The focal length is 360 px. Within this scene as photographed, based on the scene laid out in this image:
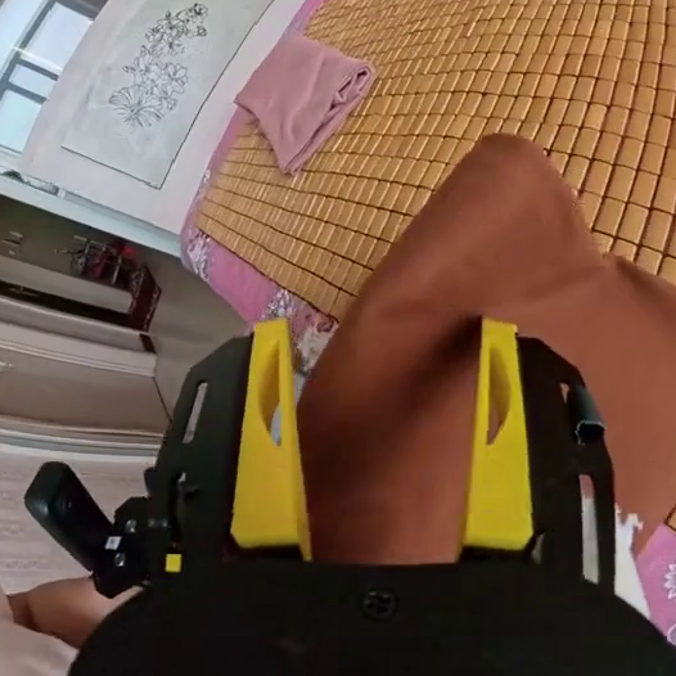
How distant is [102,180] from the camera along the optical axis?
83.8cm

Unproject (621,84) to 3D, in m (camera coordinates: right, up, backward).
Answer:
(0.271, 0.250, -0.228)

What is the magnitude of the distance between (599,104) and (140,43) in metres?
1.094

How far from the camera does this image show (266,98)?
639 millimetres

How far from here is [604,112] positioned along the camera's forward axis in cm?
24.1

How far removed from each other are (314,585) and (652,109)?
41.2cm

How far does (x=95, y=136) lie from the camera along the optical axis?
775 mm

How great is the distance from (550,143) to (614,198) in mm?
90

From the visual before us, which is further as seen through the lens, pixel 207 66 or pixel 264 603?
pixel 207 66

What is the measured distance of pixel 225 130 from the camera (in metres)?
0.950

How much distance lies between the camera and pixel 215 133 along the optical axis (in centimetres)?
93.6

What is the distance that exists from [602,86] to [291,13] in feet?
3.494

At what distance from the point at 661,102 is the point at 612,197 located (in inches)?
4.86

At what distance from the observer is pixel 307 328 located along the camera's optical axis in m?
0.477

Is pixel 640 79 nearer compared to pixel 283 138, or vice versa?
pixel 640 79

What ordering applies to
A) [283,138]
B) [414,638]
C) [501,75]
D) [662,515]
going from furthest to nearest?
[283,138] > [501,75] > [662,515] > [414,638]

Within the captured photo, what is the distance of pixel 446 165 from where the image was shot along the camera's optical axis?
362mm

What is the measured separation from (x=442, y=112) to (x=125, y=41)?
0.939 m

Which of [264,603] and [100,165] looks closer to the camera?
[264,603]

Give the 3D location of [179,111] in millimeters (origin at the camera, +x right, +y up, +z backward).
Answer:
(-467, 625, -858)

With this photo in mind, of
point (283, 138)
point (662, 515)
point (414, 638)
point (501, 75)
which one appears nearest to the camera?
point (414, 638)

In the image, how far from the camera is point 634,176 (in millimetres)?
219

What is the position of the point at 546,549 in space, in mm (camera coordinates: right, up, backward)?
(37, -39, -53)
